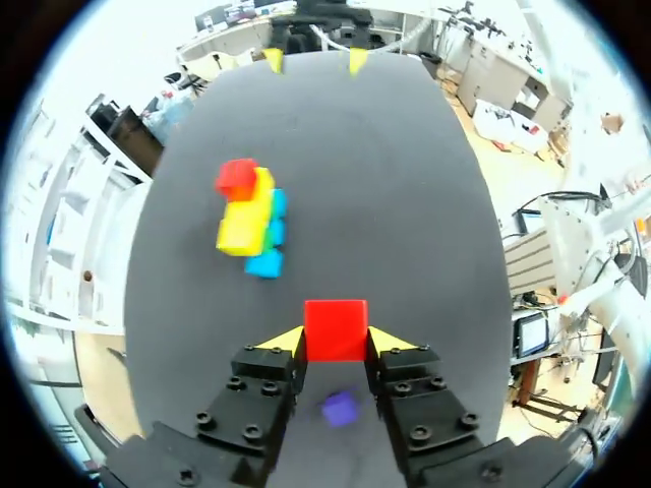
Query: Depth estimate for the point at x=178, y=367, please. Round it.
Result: 23 centimetres
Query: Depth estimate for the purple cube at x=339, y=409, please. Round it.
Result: 19 centimetres
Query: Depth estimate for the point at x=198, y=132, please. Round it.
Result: 37 centimetres
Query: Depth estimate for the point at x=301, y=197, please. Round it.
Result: 30 centimetres
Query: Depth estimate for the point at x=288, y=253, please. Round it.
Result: 27 centimetres
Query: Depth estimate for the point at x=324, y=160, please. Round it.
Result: 32 centimetres
